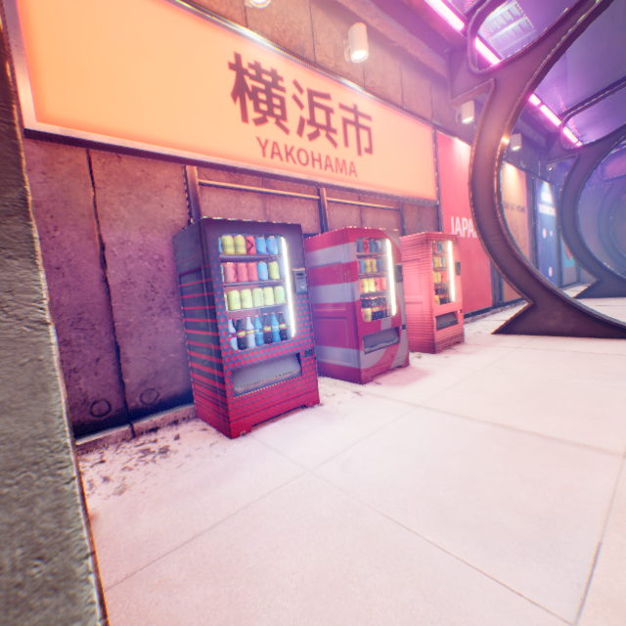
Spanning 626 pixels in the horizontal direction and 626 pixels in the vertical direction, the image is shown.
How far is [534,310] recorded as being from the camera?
19.3 ft

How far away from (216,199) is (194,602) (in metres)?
3.79

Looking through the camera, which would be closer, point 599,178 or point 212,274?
point 212,274

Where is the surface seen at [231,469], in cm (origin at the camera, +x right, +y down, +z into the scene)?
(-63, 121, 241)

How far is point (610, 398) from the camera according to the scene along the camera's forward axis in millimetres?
2961

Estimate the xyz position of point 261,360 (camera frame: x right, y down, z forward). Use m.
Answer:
(-0.51, 0.47, 3.12)

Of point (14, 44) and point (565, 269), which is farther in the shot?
point (565, 269)

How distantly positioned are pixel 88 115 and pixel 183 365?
8.51 ft

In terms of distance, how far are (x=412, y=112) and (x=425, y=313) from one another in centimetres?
453

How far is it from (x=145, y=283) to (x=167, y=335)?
2.06 feet

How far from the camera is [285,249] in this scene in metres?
3.37

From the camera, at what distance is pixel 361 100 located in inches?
208

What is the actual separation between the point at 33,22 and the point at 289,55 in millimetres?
3054

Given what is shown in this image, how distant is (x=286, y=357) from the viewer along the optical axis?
341 cm

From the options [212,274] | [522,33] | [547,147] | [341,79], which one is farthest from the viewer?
[522,33]

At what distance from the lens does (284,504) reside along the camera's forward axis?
1964 millimetres

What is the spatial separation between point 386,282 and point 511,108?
4.29 metres

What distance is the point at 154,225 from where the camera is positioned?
348 centimetres

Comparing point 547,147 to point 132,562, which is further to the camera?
point 547,147

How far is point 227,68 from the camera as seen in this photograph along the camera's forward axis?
3.73m

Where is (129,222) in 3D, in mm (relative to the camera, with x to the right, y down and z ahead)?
(-1947, -960, 3322)

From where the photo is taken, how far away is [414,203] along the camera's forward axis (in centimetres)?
660

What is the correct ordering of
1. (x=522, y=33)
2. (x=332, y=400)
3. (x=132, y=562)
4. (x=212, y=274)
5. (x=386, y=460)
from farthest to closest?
(x=522, y=33), (x=332, y=400), (x=212, y=274), (x=386, y=460), (x=132, y=562)
